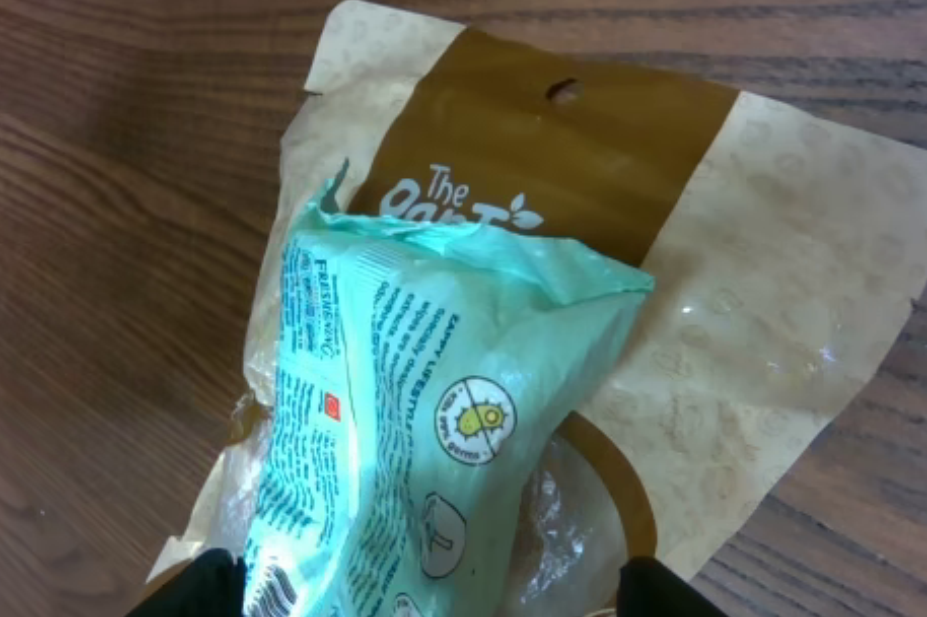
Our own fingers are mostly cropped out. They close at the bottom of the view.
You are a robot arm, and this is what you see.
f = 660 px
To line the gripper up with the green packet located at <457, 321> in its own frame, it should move 0.1 cm right and 3.2 cm up.
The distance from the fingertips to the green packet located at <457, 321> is 3.9 cm.
